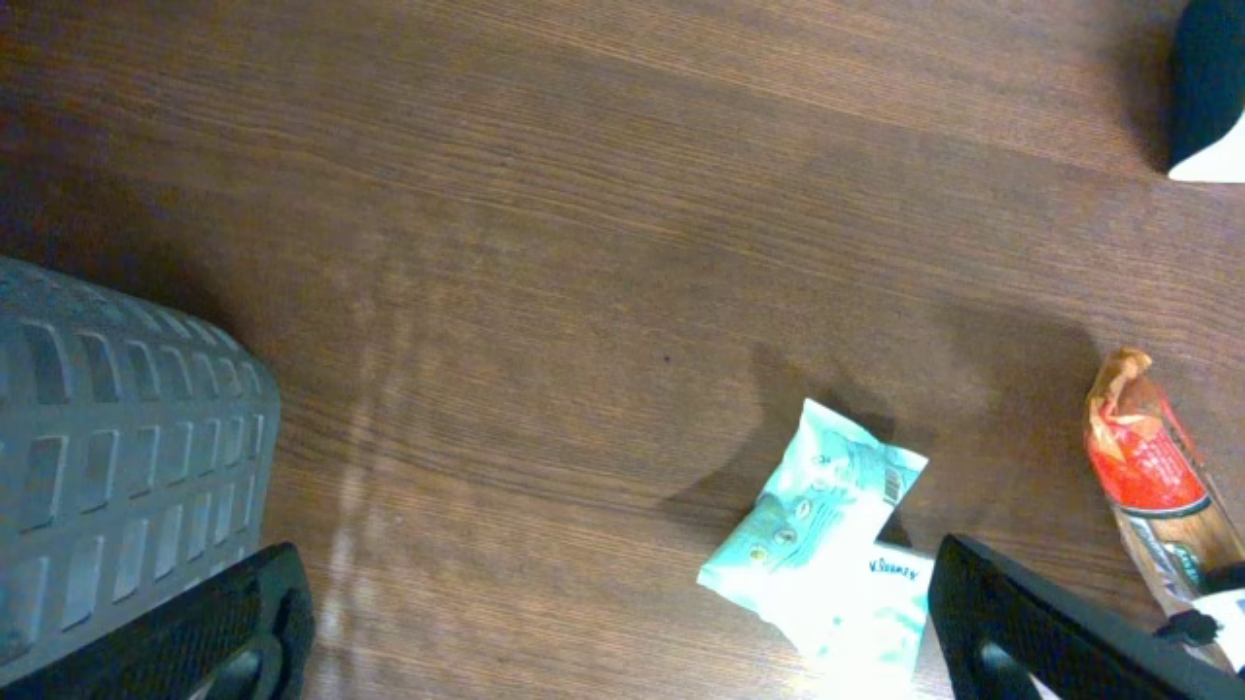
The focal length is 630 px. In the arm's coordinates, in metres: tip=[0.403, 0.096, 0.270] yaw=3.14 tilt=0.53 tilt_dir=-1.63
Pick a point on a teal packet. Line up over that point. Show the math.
Teal packet: at (788, 560)
Spot straight below the gripper: (605, 442)
Gap right in the picture ~ 0.098 m
Gap up in the picture ~ -0.060 m
Picture right, in the arm's axes = (cos(yaw), sin(yaw)) = (cos(3.14), sin(3.14)) = (-1.000, 0.002)
Picture up, in the arm's axes = (-sin(yaw), cos(yaw)) = (-0.002, -1.000)
Move = gap right * picture right + gap up * picture up = 0.098 * (-1.000, 0.002) + (-0.060) * (-0.002, -1.000) = (-0.098, 0.060) m
Goal = tip + move = (0.403, 0.096) + (-0.098, 0.060) = (0.305, 0.156) m
Length of the move = sqrt((-0.098)**2 + 0.060**2) = 0.115 m
Lined up before the move (within 0.02 m)? 0.115 >= 0.02, so no
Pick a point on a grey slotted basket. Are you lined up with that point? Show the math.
Grey slotted basket: at (141, 405)
Spot straight below the gripper: (605, 442)
Gap right in the picture ~ -0.168 m
Gap up in the picture ~ 0.022 m
Picture right, in the arm's axes = (cos(yaw), sin(yaw)) = (cos(3.14), sin(3.14)) = (-1.000, 0.002)
Picture up, in the arm's axes = (-sin(yaw), cos(yaw)) = (-0.002, -1.000)
Move = gap right * picture right + gap up * picture up = -0.168 * (-1.000, 0.002) + 0.022 * (-0.002, -1.000) = (0.168, -0.022) m
Goal = tip + move = (0.403, 0.096) + (0.168, -0.022) = (0.571, 0.074) m
Length of the move = sqrt(0.168**2 + (-0.022)**2) = 0.169 m
Lined up (within 0.02 m)? 0.169 >= 0.02, so no
